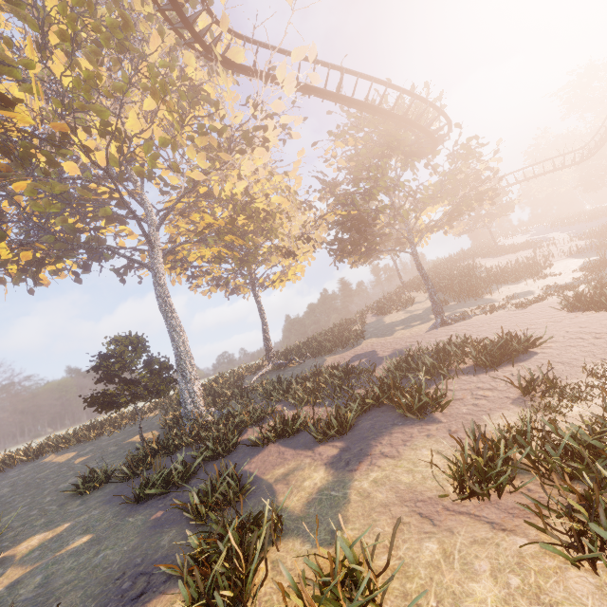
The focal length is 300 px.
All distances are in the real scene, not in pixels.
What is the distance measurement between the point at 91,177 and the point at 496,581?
967 inches

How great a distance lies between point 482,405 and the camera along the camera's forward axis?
33.4ft

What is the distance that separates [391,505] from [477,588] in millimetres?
2459

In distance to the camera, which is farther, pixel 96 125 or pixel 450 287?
pixel 450 287

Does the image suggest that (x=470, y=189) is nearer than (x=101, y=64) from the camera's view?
No

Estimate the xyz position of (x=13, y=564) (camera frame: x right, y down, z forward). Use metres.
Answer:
(-9.00, 8.12, 9.43)

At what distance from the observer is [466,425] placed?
367 inches

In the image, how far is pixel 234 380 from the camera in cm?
2809

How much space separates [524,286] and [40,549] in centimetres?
3421

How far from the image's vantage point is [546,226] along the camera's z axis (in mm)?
50219

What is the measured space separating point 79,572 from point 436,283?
1470 inches

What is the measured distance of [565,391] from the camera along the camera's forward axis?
965 centimetres

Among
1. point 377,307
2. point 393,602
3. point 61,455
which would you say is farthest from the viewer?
point 377,307

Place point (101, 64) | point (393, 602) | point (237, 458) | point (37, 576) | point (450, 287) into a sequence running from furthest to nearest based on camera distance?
point (450, 287)
point (101, 64)
point (237, 458)
point (37, 576)
point (393, 602)

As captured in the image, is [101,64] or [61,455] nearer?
[101,64]

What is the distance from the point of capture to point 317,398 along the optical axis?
15055mm

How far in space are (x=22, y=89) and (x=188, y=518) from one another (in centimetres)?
1899

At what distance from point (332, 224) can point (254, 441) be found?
2331 centimetres

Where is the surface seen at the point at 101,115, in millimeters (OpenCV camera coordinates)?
(-10023, -9363, 15094)

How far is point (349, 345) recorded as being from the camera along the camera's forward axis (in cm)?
2667

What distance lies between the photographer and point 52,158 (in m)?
15.9

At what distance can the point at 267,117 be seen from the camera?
21.2 m

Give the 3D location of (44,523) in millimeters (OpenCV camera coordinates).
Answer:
(-9956, 8427, 11648)
